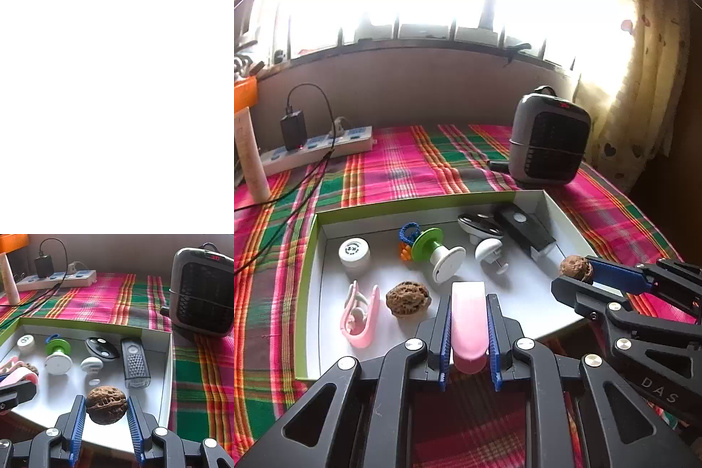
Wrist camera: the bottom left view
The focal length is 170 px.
The width of the grater at (135,363) is 2.5 cm.
Of the walnut at (106,407) and the grater at (135,363), the shallower in depth is the walnut.
